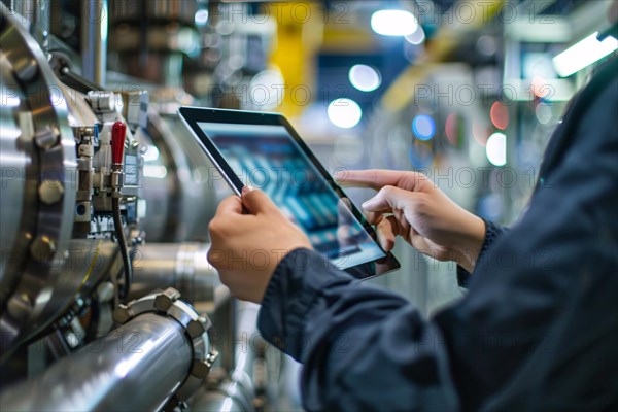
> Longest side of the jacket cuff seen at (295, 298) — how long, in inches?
3.8 inches.
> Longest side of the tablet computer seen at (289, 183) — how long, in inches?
12.4 inches.
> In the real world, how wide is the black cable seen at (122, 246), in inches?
About 0.3 inches, judging by the image.
